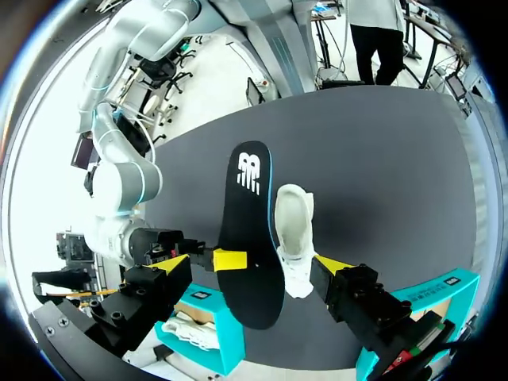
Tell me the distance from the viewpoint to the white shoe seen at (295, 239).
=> 34.1 cm
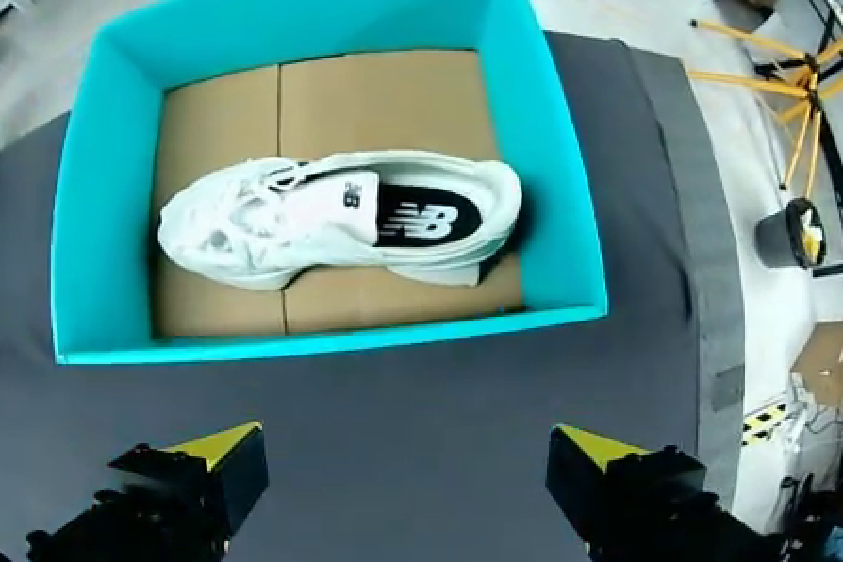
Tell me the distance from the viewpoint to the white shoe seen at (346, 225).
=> 24.5 cm
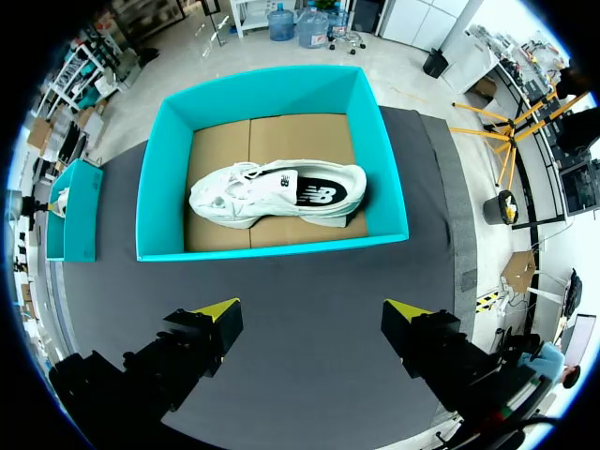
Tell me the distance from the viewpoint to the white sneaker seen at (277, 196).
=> 25.2 cm
